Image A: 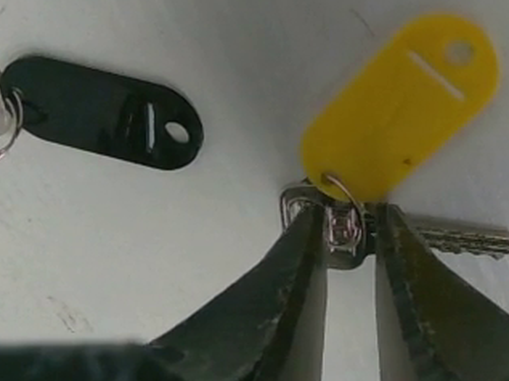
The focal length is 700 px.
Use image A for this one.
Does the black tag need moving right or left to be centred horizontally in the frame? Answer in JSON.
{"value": "right"}
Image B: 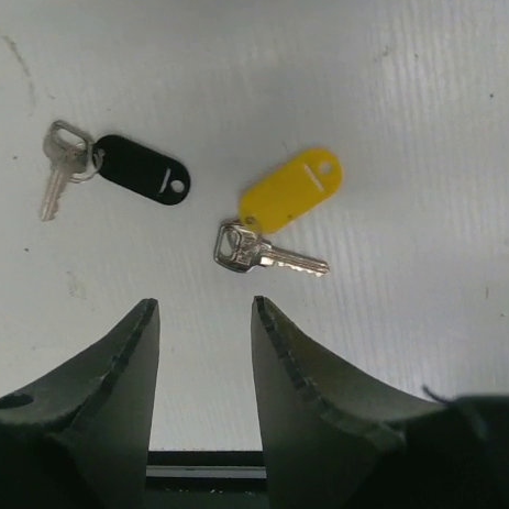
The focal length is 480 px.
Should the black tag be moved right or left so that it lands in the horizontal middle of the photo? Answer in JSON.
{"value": "right"}
